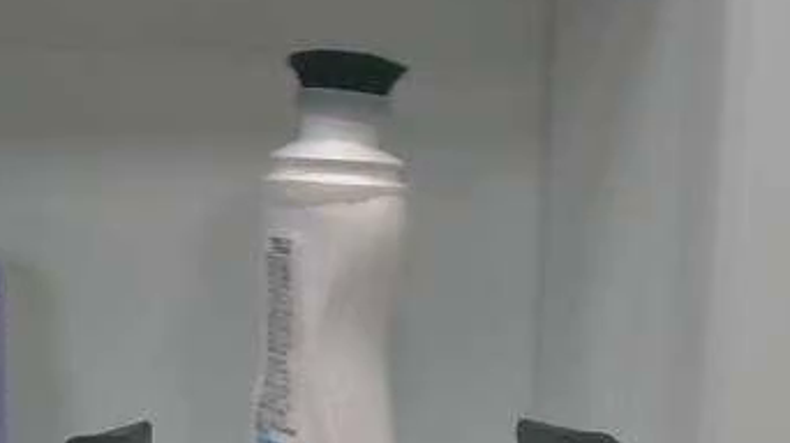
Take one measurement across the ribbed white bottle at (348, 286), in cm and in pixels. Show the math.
True size ≈ 3.5 cm
Edge pixels: (263, 285), (395, 288)
Size in the image = √((395 − 263)² + (288 − 285)²) = 132 px
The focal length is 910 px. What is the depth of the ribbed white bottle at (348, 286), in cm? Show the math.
Distance = focal length × true size ÷ size in the image = 910 × 3.5 ÷ 132 = 24.1 cm
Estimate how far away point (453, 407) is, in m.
0.322
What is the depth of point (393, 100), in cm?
31.1
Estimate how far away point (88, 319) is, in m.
0.302
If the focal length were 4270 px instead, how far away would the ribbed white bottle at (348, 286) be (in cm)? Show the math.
Distance = focal length × true size ÷ size in the image = 4270 × 3.5 ÷ 132 = 113.2 cm
